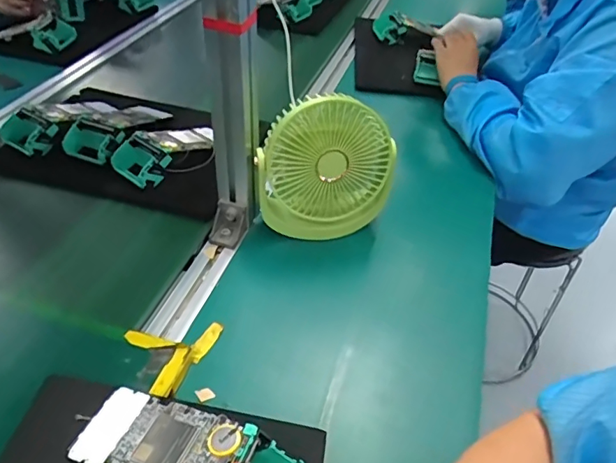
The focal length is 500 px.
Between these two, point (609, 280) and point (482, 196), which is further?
point (609, 280)

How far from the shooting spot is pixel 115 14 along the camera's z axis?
1.142m

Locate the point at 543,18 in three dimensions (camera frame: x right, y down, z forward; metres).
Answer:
(0.397, -0.358, 0.851)

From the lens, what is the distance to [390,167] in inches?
23.46

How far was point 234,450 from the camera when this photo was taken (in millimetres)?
375

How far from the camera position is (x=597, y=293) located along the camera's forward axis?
3.912ft

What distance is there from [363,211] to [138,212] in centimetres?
29.8

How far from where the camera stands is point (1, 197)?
69.7cm

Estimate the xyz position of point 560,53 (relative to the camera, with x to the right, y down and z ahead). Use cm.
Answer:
(36.5, -25.7, 72.9)

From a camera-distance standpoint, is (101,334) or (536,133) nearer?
(101,334)

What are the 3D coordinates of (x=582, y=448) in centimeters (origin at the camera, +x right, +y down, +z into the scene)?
(17.2, 13.6, 31.7)

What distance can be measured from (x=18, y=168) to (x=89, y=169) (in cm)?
10.6

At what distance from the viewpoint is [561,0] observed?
0.773 m

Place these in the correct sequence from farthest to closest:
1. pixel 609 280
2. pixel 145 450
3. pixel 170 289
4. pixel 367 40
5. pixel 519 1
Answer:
pixel 519 1, pixel 609 280, pixel 367 40, pixel 170 289, pixel 145 450

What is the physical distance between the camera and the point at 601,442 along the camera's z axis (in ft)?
0.993

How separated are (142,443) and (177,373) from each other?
3.46 inches

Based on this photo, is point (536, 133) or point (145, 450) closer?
point (145, 450)

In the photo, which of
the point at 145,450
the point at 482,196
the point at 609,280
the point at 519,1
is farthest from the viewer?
the point at 519,1

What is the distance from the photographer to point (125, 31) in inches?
45.23

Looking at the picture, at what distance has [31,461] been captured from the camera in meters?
0.386

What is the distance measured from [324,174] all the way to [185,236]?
0.641 ft

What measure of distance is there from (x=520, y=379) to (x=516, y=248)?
0.505 metres

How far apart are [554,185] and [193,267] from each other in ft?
1.780
